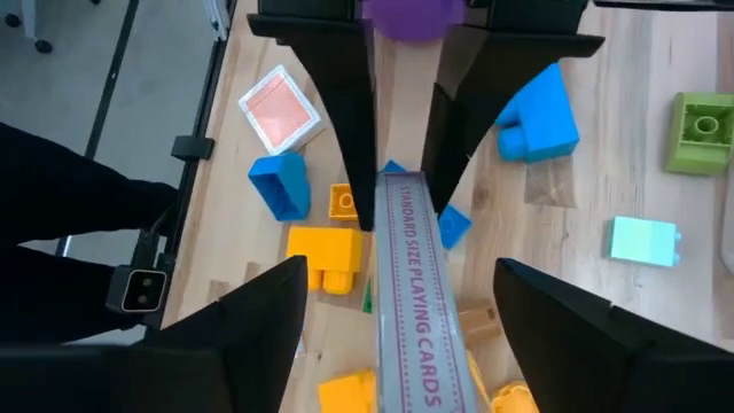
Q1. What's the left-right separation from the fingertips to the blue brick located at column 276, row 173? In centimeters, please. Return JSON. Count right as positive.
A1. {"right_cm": -9.1}

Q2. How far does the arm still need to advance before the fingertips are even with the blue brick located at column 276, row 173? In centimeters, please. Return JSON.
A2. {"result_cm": 22.5}

